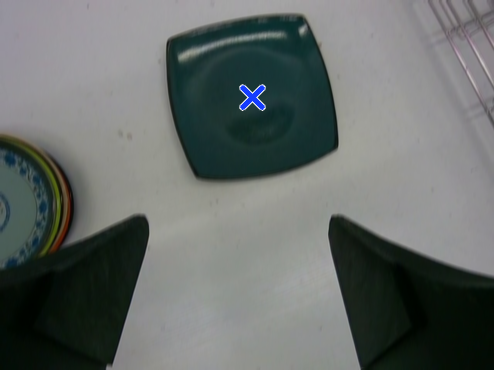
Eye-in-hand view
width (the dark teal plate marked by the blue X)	7.2 in
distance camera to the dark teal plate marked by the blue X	13.5 in
